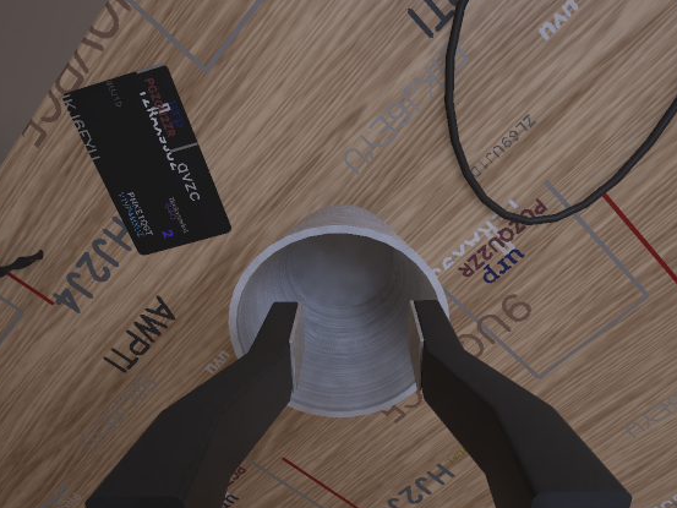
> Given the surface at (282,435) and the card at pixel (148,159), return the one farther from the camera.
The surface at (282,435).
> Between the surface at (282,435) and the cup at pixel (340,309), what's the distance?
10.5 cm.
> does the cup at pixel (340,309) exceed 62 cm in distance from the camera
No.
> Depth estimate for the surface at (544,334), please.
26.5 cm.
> Which of the surface at (83,491) and the surface at (523,213) is the camera farther from?
The surface at (83,491).
